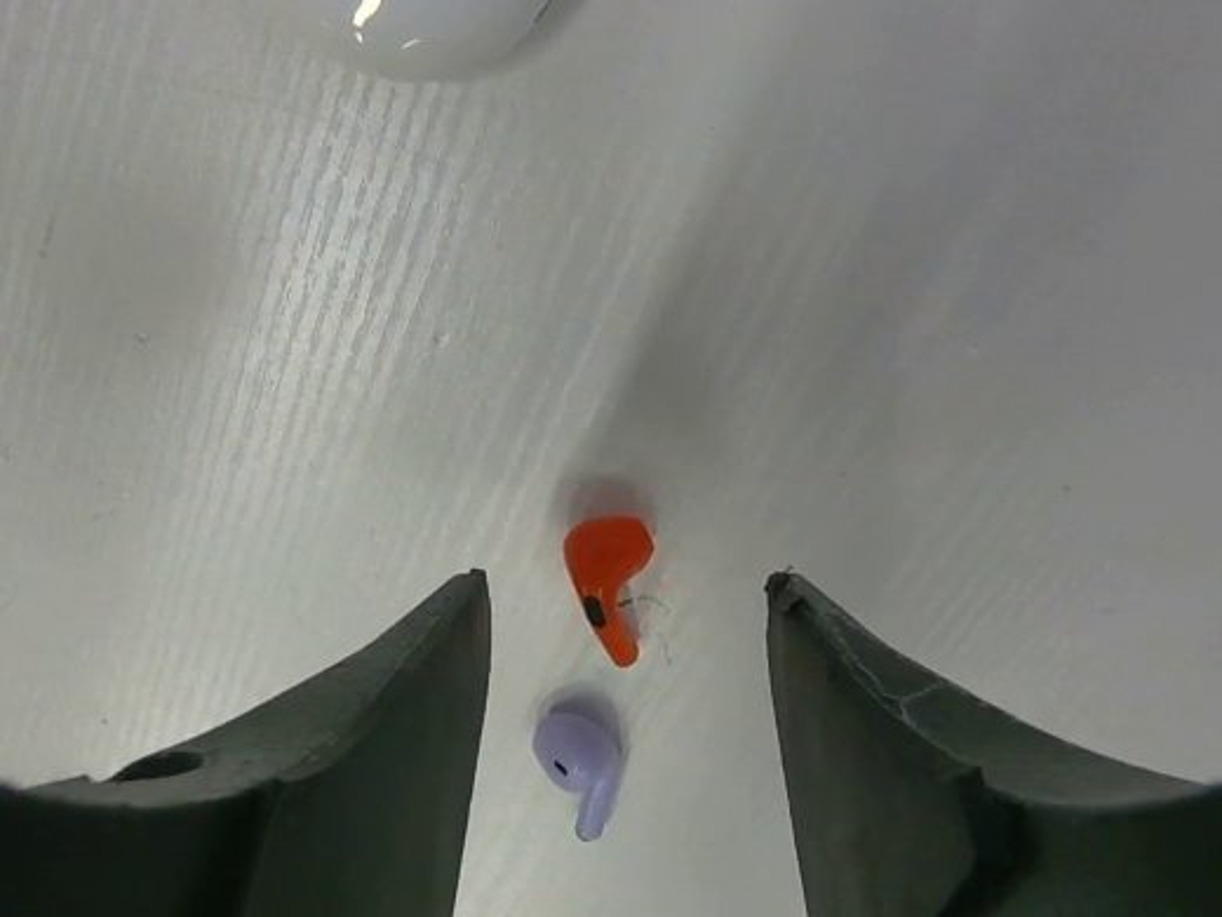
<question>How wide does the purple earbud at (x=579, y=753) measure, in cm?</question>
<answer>1.4 cm</answer>
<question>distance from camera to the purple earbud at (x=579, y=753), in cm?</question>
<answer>18.1 cm</answer>
